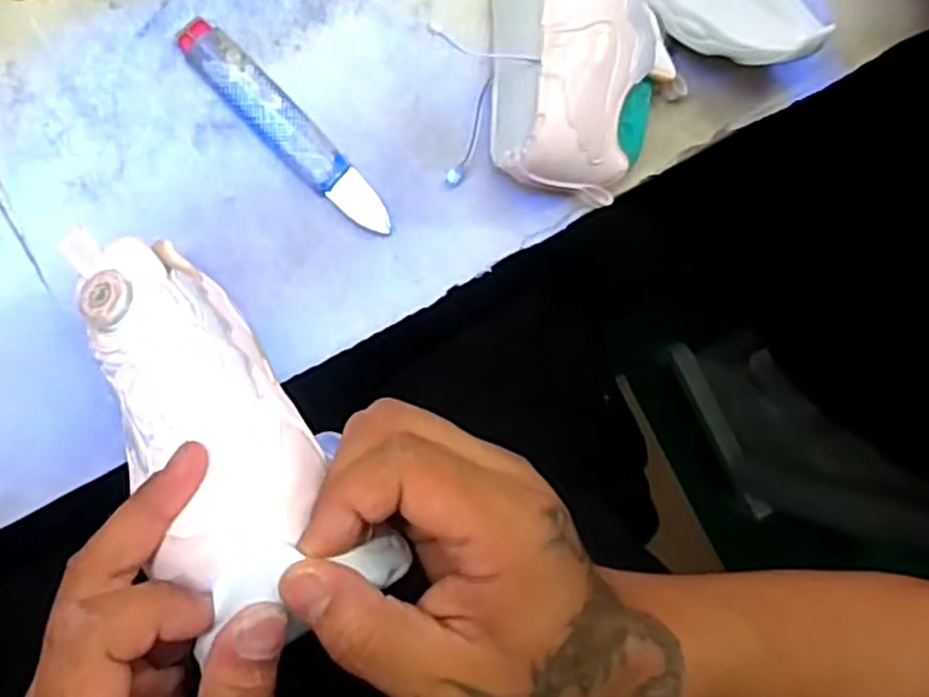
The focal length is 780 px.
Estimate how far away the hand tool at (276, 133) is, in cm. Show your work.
Edge pixels: (184, 27), (391, 233)
True size parallel to the image plane ≈ 17.1 cm
Apparent size = √((391 − 184)² + (233 − 27)²) = 292 px
Distance from the camera = focal length × true size / apparent size = 780 × 17.1 / 292 = 45.7 cm
